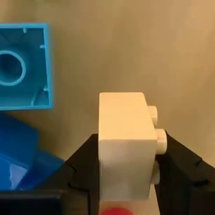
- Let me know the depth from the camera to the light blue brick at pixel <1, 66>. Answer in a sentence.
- By my estimate, the light blue brick at pixel <1, 66> is 8.4 cm from the camera.
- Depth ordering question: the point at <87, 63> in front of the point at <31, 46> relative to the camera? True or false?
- false
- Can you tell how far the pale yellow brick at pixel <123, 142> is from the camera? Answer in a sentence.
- The distance from the camera to the pale yellow brick at pixel <123, 142> is 7.4 cm.
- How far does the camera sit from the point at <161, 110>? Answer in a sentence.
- The point at <161, 110> has a depth from the camera of 12.5 cm.
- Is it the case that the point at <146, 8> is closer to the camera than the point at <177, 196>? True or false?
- false
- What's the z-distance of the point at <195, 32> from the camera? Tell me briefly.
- The point at <195, 32> is at a depth of 11.0 cm.
